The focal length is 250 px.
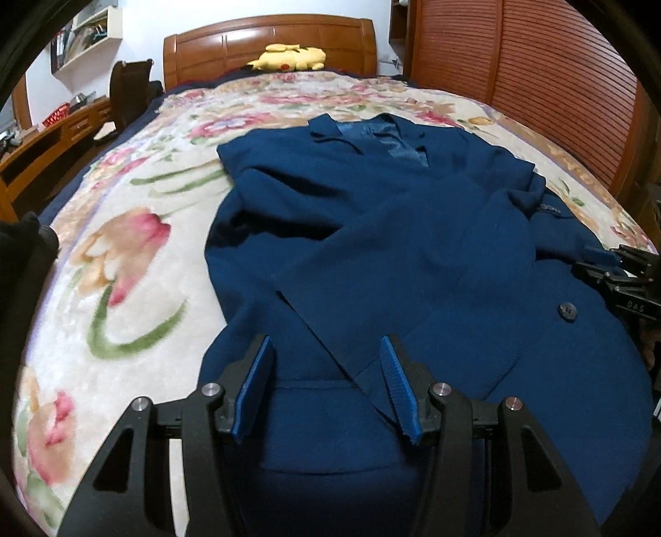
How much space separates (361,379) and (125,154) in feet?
2.311

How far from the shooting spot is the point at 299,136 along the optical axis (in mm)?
345

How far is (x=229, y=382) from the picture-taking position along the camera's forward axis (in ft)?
0.256

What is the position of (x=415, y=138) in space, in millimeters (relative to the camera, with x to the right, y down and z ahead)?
(152, -237, 378)

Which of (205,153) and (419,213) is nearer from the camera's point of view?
(419,213)

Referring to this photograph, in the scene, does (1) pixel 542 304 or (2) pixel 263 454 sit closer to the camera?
(2) pixel 263 454

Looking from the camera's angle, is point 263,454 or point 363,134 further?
point 363,134

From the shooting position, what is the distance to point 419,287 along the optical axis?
0.141m

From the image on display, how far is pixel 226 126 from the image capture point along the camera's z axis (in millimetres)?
456

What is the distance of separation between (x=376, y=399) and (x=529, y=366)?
0.106 metres

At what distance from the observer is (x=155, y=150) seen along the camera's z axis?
0.406 metres

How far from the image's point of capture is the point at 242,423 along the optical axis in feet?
0.213

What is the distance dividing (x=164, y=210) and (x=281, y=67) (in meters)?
1.407

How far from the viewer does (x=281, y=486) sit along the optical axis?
7.8 centimetres

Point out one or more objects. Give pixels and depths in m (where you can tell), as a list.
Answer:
- wooden headboard [234,43]
- floral blanket [124,256]: 0.185 m

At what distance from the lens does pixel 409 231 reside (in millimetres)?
161

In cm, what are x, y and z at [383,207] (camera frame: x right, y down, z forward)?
(3.8, -4.6, 16.8)

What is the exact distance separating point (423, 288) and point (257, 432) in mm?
116
